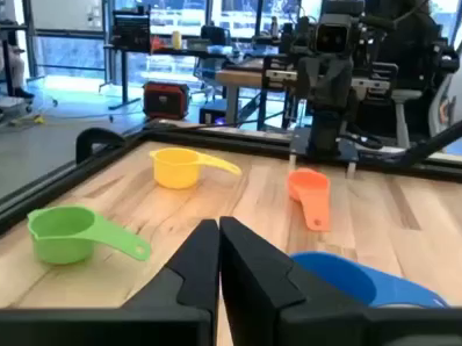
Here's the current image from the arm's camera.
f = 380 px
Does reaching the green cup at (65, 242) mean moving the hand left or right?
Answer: Left.
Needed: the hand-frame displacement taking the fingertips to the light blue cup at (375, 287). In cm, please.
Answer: 14.6 centimeters right, 13.8 centimeters down, 15.5 centimeters forward.
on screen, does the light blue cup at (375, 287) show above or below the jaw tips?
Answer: Below.
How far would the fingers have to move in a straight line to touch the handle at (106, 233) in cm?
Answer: 30.0 centimeters.
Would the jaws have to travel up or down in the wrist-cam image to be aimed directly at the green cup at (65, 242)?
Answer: Down.
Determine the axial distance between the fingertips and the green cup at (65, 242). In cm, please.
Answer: 23.8 centimeters.
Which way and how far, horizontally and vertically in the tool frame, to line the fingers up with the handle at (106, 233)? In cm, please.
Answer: 8.9 centimeters left, 14.2 centimeters down.
